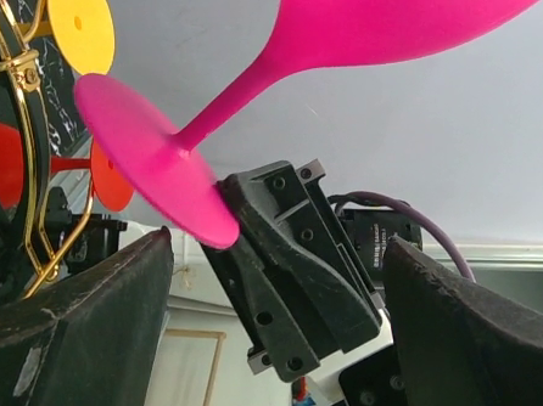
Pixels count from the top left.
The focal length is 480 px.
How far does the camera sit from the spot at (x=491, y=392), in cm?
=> 6.9 cm
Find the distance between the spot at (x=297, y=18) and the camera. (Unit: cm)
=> 14.0 cm
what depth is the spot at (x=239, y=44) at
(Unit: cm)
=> 76.4 cm
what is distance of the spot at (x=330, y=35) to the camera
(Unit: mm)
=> 139 mm
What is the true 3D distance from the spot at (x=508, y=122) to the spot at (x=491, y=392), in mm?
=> 819 mm
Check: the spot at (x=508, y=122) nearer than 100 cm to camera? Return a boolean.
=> true
